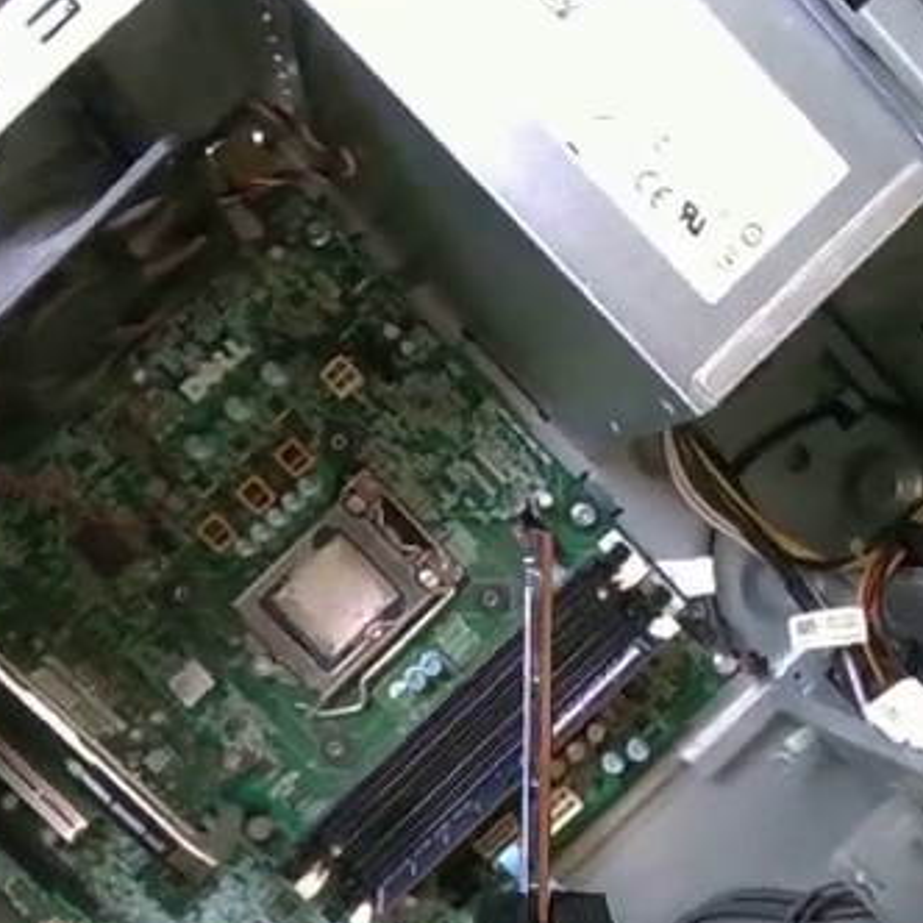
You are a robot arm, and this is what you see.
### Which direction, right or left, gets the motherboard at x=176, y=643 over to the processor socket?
right

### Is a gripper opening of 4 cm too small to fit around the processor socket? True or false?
true

